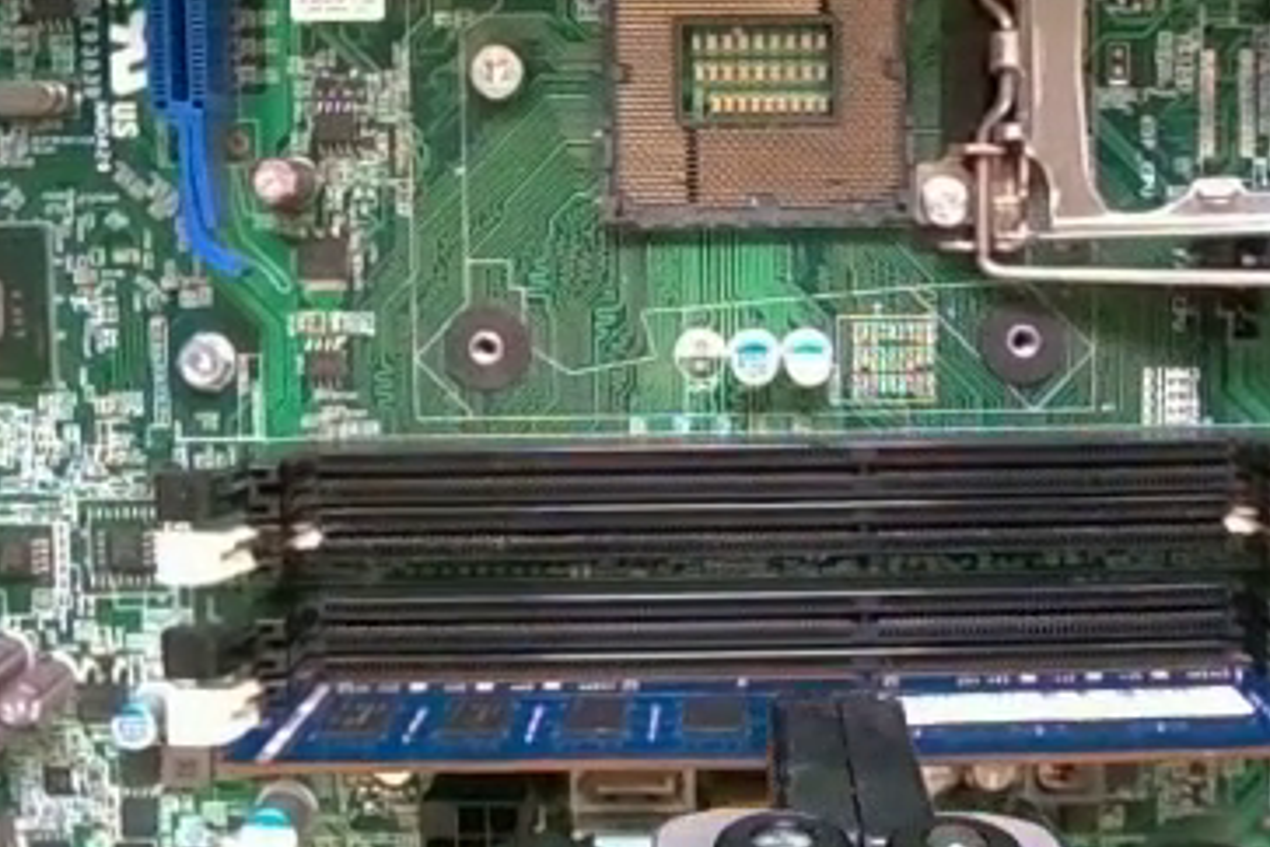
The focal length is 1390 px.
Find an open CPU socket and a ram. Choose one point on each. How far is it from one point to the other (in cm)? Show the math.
Open CPU socket: at (743, 71), depth ≈ 19.1 cm
Ram: at (561, 722), depth ≈ 17.6 cm
Difference across the image ≈ 8.9 cm
Depth difference = 19.1 - 17.6 = 1.5 cm
Distance = sqrt(difference across the image^2 + depth difference^2) = sqrt(8.9^2 + 1.5^2) = 9.0 cm
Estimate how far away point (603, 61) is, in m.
0.190
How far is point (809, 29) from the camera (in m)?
0.191
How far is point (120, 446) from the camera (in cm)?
19.4
